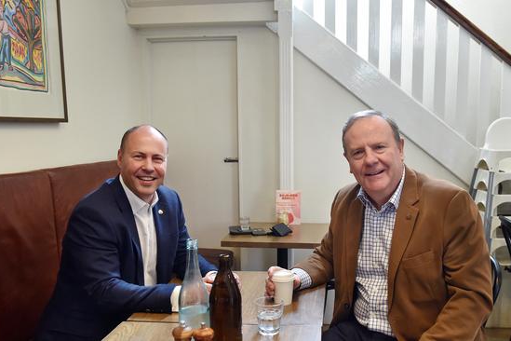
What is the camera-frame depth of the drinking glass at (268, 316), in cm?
121.6
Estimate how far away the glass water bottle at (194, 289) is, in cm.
121.7
